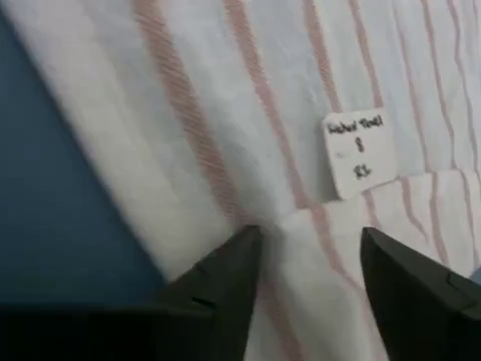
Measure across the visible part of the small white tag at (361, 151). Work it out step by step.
Actual size ~ 3.5 cm
Edge pixels: (354, 111), (368, 188)
Size in the image = sqrt((368 - 354)**2 + (188 - 111)**2) = 78 px
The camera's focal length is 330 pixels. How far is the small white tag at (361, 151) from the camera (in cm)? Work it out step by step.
Depth = focal length * actual size / size in the image = 330 * 3.5 / 78 = 14.8 cm
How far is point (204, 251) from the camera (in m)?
0.10
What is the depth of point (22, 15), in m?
0.07
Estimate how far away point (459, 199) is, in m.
0.21
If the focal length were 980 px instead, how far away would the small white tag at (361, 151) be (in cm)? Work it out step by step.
Depth = focal length * actual size / size in the image = 980 * 3.5 / 78 = 44.0 cm
